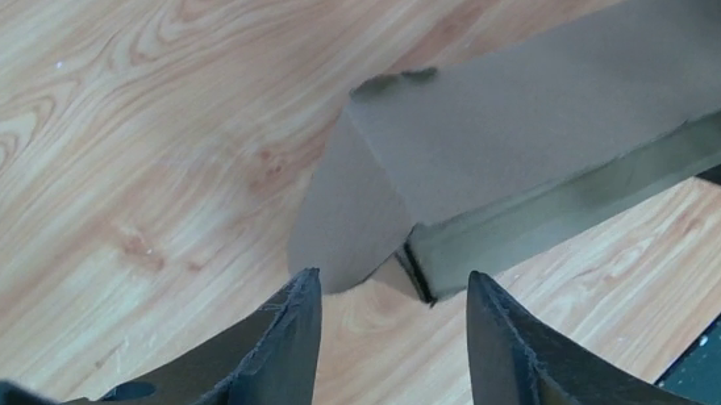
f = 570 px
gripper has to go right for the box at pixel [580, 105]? Yep.
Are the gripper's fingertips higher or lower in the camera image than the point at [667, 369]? Higher.
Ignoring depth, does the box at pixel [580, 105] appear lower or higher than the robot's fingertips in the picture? Higher.
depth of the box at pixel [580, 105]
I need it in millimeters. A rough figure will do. 175 mm.
